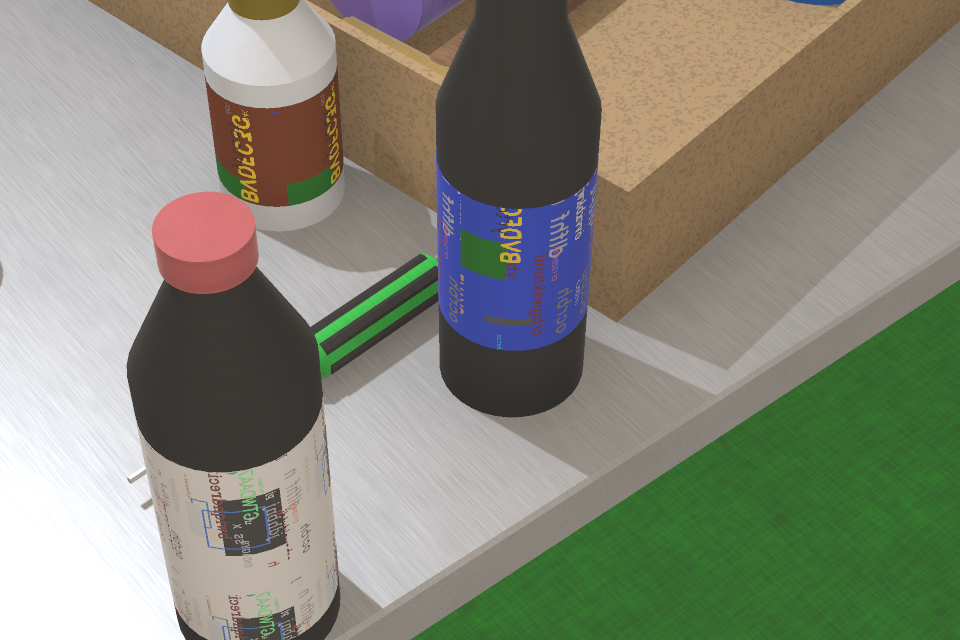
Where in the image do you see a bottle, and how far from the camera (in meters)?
(233, 434), 0.538 meters

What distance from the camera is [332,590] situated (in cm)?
63.3

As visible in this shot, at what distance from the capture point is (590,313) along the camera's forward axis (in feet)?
2.48

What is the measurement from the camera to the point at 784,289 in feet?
2.52

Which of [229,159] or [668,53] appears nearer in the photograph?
[229,159]

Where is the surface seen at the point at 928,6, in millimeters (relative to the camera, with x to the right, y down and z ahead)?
(217, -152, 856)

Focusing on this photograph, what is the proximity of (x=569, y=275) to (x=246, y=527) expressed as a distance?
0.17 meters

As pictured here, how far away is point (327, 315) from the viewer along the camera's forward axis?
73.6 centimetres

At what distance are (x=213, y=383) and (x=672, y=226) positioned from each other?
0.911 feet

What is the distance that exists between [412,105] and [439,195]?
0.12 metres

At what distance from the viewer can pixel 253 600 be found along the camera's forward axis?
0.60 metres

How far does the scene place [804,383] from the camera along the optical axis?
1816 mm

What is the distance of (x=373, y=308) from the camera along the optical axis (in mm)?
729

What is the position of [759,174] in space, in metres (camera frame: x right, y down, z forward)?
(0.126, -0.065, 0.795)

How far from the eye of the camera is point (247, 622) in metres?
0.61

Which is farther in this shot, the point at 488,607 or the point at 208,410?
the point at 488,607

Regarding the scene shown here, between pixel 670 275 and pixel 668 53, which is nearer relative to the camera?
pixel 670 275

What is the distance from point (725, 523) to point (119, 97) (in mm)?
980
